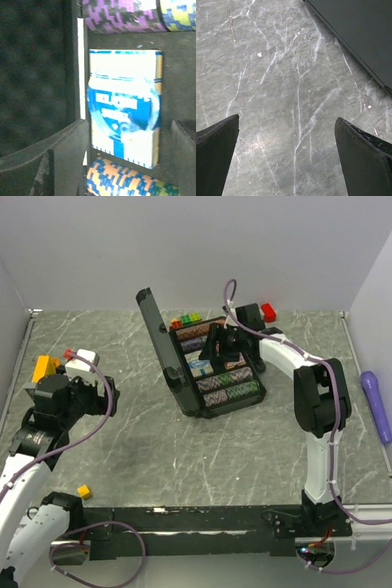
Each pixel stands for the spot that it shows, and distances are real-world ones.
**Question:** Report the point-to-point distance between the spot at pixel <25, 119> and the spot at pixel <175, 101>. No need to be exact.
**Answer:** Roughly 0.14 m in a straight line.

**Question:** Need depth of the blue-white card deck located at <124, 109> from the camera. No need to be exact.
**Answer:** Estimated at 0.17 m.

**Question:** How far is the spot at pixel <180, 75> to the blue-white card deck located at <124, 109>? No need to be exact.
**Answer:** Around 0.05 m.

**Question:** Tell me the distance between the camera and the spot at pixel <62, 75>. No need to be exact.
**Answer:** Roughly 0.22 m from the viewpoint.

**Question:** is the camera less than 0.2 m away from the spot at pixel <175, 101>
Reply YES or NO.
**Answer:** YES

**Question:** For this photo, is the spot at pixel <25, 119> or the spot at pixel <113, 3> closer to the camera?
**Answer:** The nearer one is the spot at pixel <113, 3>.

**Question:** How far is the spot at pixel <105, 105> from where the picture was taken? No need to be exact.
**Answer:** 0.18 m.

